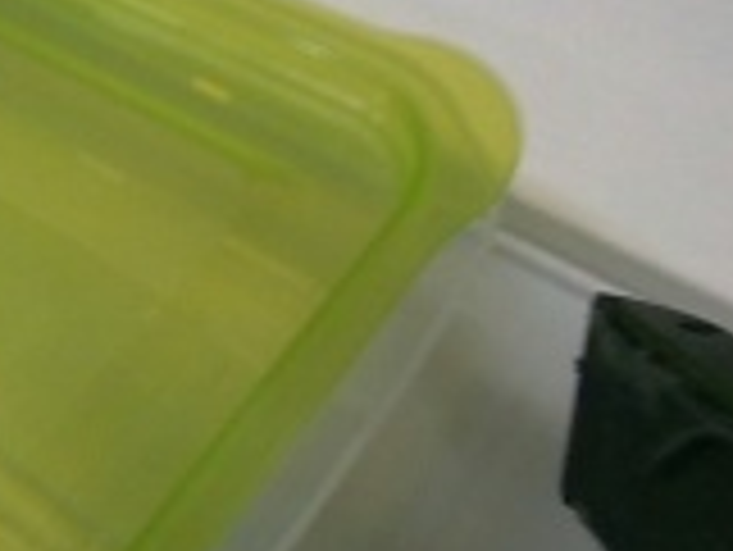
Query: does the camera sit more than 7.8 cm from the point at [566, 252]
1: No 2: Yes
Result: 2
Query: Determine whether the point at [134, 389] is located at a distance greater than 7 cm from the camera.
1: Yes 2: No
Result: 1
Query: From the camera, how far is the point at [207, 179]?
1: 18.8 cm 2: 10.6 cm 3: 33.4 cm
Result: 1
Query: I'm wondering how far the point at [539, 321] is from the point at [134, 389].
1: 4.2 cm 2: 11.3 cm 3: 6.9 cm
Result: 3
